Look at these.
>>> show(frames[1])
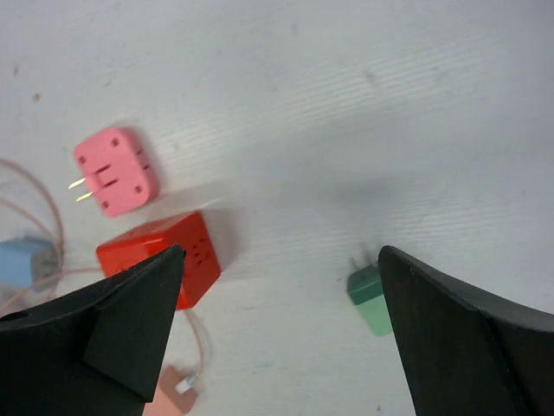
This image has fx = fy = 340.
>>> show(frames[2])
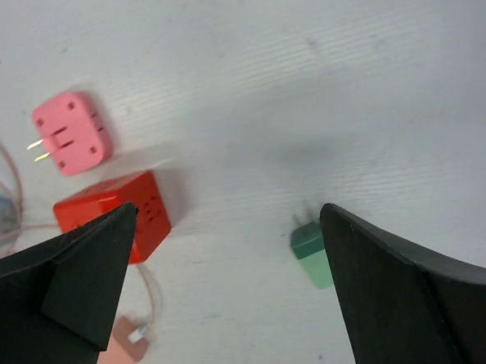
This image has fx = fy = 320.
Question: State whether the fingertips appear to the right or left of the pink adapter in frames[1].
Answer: Right.

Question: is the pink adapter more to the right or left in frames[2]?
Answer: Left.

